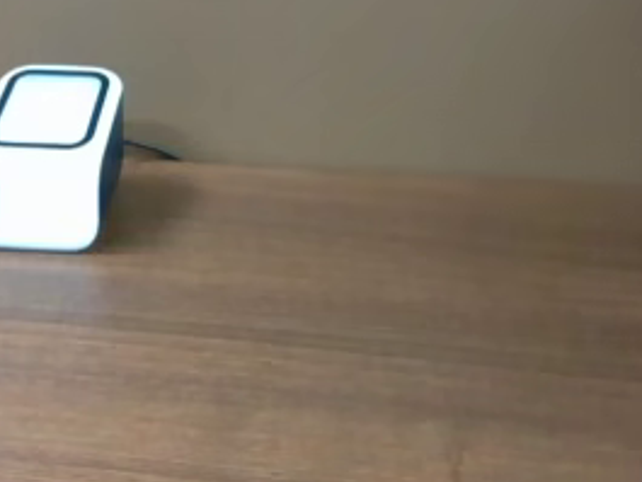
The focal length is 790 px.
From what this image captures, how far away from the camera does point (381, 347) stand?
43.0cm

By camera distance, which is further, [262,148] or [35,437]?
[262,148]

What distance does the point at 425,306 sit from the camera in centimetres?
46.8

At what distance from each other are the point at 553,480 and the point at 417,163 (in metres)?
0.322

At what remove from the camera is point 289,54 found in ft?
1.924

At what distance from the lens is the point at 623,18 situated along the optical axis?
1.868ft

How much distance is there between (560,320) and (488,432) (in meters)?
0.111

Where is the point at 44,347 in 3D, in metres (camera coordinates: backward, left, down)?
(-0.410, 0.146, 0.056)

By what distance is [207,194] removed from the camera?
1.893 ft

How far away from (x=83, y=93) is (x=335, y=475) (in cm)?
31.5

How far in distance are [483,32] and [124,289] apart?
31.8cm

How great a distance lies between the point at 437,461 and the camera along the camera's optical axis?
14.14 inches

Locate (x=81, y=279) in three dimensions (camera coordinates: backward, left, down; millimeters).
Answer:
(-469, 146, 23)

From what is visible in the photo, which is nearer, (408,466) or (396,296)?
(408,466)

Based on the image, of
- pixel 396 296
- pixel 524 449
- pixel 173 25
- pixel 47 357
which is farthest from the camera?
pixel 173 25

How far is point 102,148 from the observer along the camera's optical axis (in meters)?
0.486

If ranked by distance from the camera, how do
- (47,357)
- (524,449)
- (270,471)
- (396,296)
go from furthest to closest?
(396,296) > (47,357) > (524,449) > (270,471)

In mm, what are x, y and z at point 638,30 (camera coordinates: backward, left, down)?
(-574, -228, -153)

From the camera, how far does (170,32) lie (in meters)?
0.579

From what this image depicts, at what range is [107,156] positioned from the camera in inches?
19.53

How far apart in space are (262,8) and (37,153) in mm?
200

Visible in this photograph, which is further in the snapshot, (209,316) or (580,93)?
(580,93)

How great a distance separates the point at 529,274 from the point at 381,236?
0.323ft
